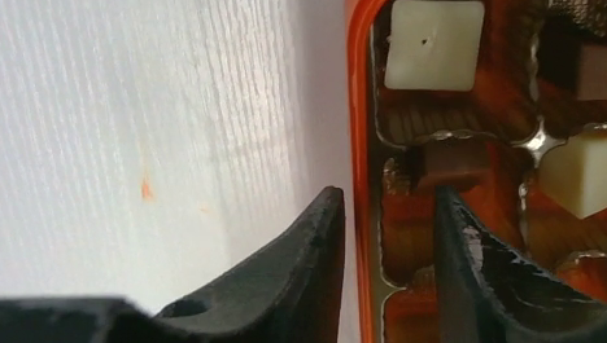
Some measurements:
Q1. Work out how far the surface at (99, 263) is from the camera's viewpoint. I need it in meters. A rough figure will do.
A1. Somewhere near 0.22 meters.

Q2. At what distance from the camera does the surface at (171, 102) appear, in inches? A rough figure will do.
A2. Maybe 7 inches.

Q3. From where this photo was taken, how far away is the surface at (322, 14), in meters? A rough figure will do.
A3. The camera is 0.17 meters from the surface at (322, 14).

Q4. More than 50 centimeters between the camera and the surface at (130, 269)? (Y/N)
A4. N.

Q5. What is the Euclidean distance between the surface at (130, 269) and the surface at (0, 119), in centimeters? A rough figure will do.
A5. Roughly 7 centimeters.

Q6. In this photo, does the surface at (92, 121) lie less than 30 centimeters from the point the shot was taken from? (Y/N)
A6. Y.

